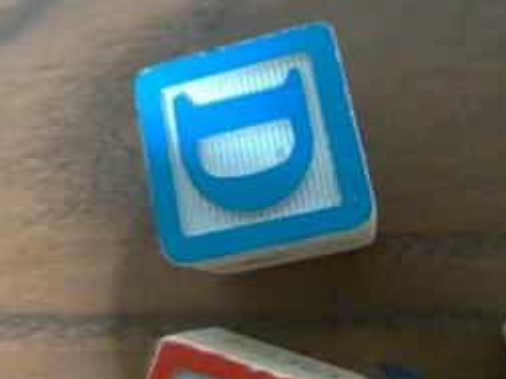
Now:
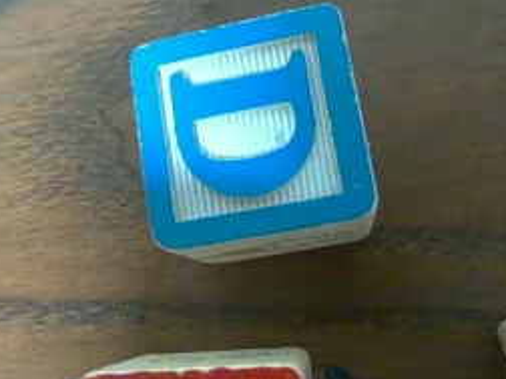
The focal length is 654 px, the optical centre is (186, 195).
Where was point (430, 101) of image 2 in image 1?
[429, 108]
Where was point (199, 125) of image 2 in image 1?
[203, 144]
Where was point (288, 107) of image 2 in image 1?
[286, 123]
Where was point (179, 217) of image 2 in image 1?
[188, 232]
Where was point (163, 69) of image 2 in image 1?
[166, 91]
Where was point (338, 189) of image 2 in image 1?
[337, 200]
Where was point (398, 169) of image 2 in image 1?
[400, 176]
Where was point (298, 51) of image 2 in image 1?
[294, 69]
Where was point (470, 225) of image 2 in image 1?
[473, 228]
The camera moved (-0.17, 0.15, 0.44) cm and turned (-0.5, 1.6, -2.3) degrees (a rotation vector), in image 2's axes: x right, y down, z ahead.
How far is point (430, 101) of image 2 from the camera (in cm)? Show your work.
Match in image 1: (429, 108)
Lens distortion: small
Corrected for the turn = (429, 108) rotated by (0.5, -1.6, 2.3) degrees = (412, 112)
Shift in x = 412 - 430 = -18 px
Pixels from centre = 412 - 186 = 226 px
Depth = (focal length * move right - pixels from centre * move ahead) / shift = (654 * (-0.17) - 226 * 0.44) / (-18) = (-111.18 - 99.44) / (-18) = -210.62 / (-18) = 11.7 cm
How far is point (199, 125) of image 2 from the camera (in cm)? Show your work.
Match in image 1: (203, 144)
Lens distortion: small
Corrected for the turn = (203, 144) rotated by (0.5, -1.6, 2.3) degrees = (187, 139)
Shift in y = 139 - 125 = 14 px
Pixels from centre = 139 - 195 = -56 px
Depth = (focal length * move down - pixels from centre * move ahead) / shift = (654 * 0.15 - (-56) * 0.44) / 14 = (98.1 - (-24.64)) / 14 = 122.74 / 14 = 8.8 cm
